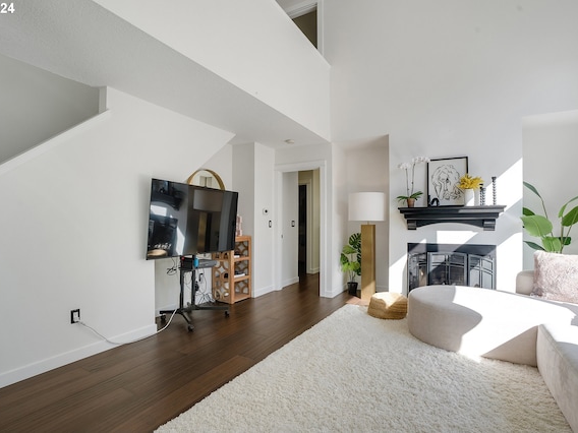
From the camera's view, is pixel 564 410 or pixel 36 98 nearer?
pixel 564 410

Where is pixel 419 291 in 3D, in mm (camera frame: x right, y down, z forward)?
(1341, 765, 2986)

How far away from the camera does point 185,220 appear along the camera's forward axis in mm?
3216

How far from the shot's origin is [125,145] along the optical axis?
2823 millimetres

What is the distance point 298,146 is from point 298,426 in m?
3.88

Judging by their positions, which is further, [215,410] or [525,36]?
[525,36]

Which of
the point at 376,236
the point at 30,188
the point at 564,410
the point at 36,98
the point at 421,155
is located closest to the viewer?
the point at 564,410

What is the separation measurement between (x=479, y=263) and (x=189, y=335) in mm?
3414

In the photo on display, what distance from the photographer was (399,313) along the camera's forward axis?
3.29 m

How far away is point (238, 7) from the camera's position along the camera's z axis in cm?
272

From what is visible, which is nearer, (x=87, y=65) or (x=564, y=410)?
(x=564, y=410)

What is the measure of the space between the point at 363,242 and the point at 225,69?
9.32 ft

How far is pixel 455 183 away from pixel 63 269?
13.8 ft

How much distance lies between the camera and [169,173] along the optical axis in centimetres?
327

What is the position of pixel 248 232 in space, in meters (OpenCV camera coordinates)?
(-0.62, 0.24, 4.55)

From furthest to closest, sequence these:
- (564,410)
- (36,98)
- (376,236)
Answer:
(376,236) → (36,98) → (564,410)

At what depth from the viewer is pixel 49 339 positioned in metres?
2.34

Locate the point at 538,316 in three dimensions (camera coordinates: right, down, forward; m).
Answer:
(1.91, 0.76, 2.21)

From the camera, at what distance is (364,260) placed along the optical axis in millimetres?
4176

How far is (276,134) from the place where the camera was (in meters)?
4.14

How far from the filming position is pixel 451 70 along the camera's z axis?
371 centimetres

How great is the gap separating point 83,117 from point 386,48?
3.97 metres

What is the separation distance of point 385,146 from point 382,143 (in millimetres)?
207
